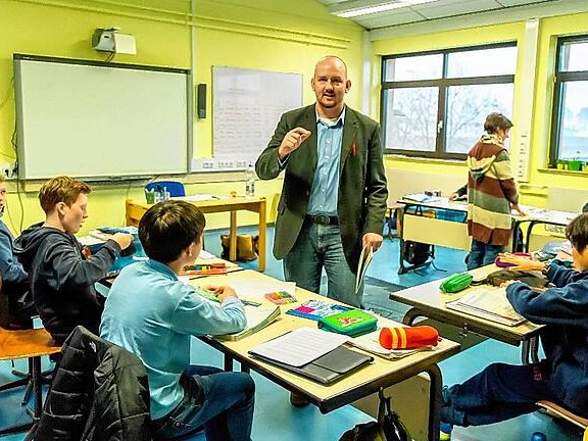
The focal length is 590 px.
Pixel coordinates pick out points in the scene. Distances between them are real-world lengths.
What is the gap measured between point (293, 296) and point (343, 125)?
0.82 m

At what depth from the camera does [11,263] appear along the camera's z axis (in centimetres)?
263

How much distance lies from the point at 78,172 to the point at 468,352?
4259mm

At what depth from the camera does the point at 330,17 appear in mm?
7724

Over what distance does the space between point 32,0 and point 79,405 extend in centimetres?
519

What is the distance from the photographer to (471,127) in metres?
7.24

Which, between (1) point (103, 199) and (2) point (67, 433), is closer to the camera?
(2) point (67, 433)

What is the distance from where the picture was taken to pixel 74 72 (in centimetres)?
584

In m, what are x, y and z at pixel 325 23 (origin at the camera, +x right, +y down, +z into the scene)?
(0.41, -2.55, 7.69)

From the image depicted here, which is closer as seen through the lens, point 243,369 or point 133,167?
point 243,369

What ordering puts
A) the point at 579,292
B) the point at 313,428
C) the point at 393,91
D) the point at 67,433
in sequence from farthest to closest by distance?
the point at 393,91
the point at 313,428
the point at 579,292
the point at 67,433

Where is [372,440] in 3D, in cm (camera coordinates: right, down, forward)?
(23, 65, 175)

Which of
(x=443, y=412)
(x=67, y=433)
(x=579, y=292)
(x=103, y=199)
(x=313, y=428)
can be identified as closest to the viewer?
(x=67, y=433)

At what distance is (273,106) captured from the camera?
734cm

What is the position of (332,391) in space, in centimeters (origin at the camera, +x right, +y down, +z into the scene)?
(9, 42, 145)

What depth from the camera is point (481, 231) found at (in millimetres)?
4141

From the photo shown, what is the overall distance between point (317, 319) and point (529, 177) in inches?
207

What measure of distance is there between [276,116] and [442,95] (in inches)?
83.9

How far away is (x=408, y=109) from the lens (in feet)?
26.4

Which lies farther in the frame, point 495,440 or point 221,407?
point 495,440

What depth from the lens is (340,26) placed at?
25.9 ft

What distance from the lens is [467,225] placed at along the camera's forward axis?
4961 millimetres

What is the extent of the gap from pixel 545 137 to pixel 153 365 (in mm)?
5812
